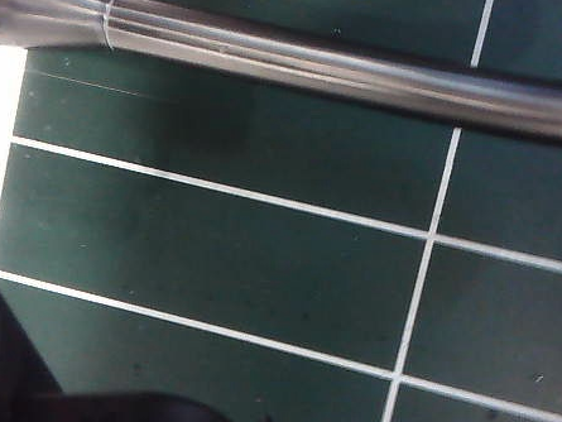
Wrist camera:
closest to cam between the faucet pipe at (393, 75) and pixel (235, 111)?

faucet pipe at (393, 75)

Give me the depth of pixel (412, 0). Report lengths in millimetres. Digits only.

294

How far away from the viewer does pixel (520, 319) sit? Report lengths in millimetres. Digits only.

293

